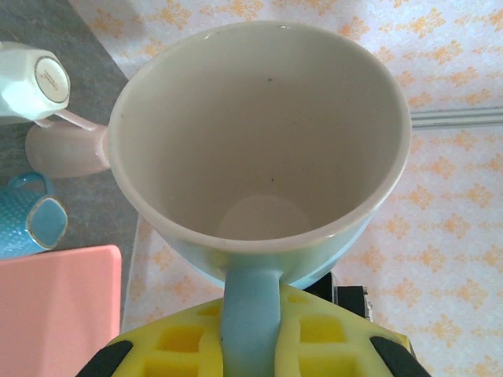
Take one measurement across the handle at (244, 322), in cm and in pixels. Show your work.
Physical span: about 1.3 cm
Endpoints: (221, 322), (280, 322)
Span in pixels = 280 - 221 = 59 px
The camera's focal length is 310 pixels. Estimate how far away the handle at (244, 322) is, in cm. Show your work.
Depth = focal length * physical span / span in pixels = 310 * 1.3 / 59 = 6.8 cm
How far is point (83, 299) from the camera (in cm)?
51.1
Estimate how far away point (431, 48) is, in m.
0.579
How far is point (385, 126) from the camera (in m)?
0.092
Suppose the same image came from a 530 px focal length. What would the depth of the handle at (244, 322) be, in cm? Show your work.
Depth = focal length * physical span / span in pixels = 530 * 1.3 / 59 = 11.7 cm
